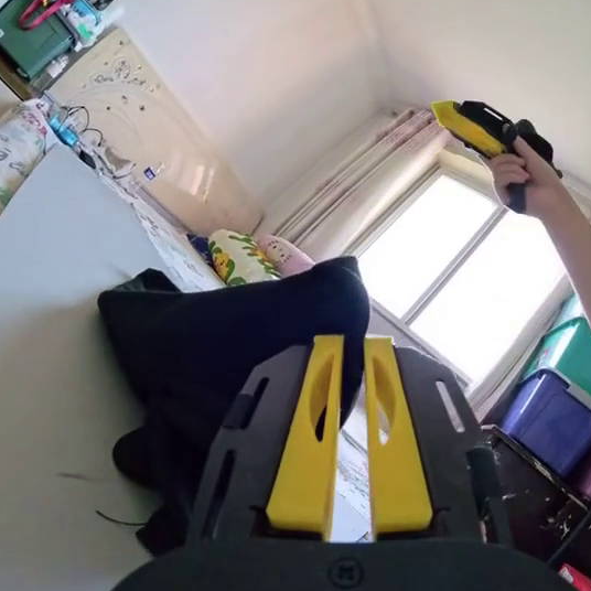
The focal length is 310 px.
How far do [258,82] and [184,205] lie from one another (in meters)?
1.09

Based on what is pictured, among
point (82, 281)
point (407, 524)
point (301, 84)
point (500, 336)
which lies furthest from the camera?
point (301, 84)

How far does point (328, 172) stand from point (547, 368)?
7.705ft

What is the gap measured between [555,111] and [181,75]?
8.615ft

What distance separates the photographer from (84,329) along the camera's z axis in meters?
0.28

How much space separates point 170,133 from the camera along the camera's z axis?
1.92 metres

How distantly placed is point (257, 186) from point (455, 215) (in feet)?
5.71

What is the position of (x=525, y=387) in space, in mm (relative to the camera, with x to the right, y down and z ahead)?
(1133, 443, 1204)

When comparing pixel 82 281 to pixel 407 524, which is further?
pixel 82 281

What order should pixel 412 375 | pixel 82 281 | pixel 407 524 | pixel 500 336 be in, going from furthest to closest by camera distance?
pixel 500 336 → pixel 82 281 → pixel 412 375 → pixel 407 524

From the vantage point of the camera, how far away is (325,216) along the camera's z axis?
2478mm

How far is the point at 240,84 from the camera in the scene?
6.683 feet

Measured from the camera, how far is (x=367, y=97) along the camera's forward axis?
2.74 meters

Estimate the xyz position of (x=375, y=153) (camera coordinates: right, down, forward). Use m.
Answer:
(0.666, -1.279, 2.559)

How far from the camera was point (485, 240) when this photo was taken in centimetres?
215.5

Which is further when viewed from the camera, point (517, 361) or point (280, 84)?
point (280, 84)

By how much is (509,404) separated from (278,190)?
2.54m

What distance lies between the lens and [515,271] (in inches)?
76.08

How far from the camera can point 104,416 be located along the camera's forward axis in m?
0.20

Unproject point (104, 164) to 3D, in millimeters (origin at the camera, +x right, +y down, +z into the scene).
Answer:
(-986, -666, 1367)

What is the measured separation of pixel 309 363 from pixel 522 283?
94.90 inches

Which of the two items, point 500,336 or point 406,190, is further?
point 406,190

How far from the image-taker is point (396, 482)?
6.1 centimetres
